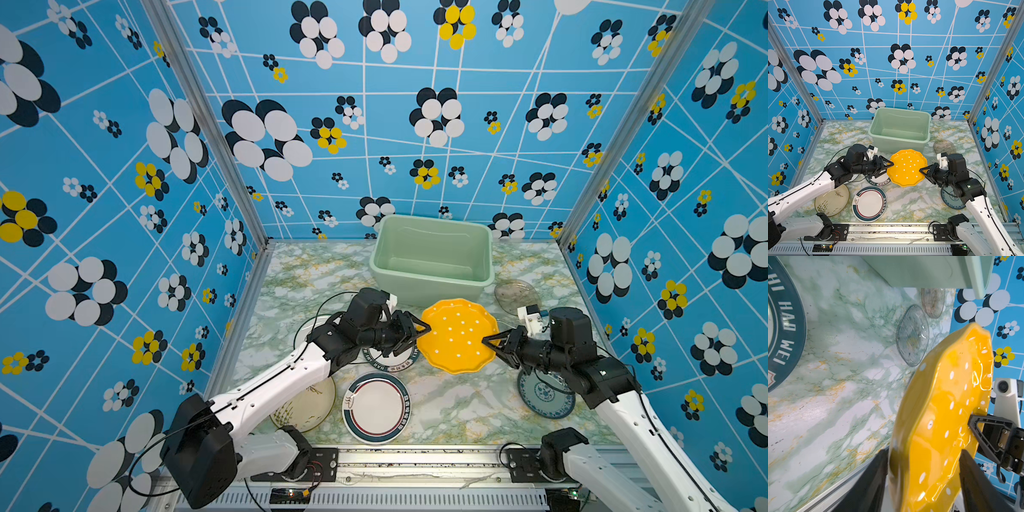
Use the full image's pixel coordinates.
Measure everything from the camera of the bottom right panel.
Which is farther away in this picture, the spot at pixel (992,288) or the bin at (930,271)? spot at pixel (992,288)
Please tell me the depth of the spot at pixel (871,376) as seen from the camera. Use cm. 32.6
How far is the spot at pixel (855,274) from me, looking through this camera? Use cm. 24.5
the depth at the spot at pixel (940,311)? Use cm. 51.7
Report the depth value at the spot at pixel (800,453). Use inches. 9.9
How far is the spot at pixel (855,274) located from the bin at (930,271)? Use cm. 12.5
